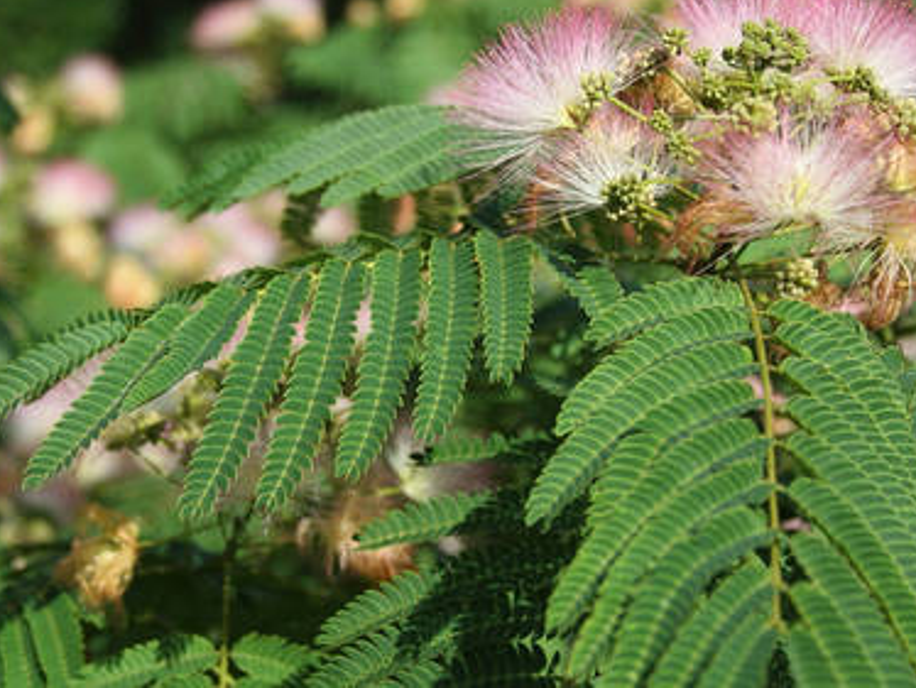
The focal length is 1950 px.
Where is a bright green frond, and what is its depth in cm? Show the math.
Pixel: (312, 380)
Edge pixels: (273, 508), (351, 263)
Size in the image = √((351 - 273)² + (508 - 263)²) = 257 px
Physical size ≈ 7.4 cm
Depth = focal length × physical size / size in the image = 1950 × 7.4 / 257 = 56.1 cm
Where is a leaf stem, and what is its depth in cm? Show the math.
Pixel: (770, 454)
Edge pixels: (743, 280), (782, 630)
Size in the image = √((782 - 743)² + (630 - 280)²) = 352 px
Physical size ≈ 9.6 cm
Depth = focal length × physical size / size in the image = 1950 × 9.6 / 352 = 53.2 cm
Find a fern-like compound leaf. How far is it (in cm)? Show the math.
Pixel: (339, 160)
Edge pixels: (175, 194), (451, 138)
Size in the image = √((451 - 175)² + (194 - 138)²) = 282 px
Physical size ≈ 9.6 cm
Depth = focal length × physical size / size in the image = 1950 × 9.6 / 282 = 66.4 cm
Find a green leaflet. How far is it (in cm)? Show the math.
Pixel: (243, 395)
Edge pixels: (192, 515), (295, 277)
Size in the image = √((295 - 192)² + (515 - 277)²) = 259 px
Physical size ≈ 7.4 cm
Depth = focal length × physical size / size in the image = 1950 × 7.4 / 259 = 55.7 cm
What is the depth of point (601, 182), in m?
0.591
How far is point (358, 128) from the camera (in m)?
0.670
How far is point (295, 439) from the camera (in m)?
0.545
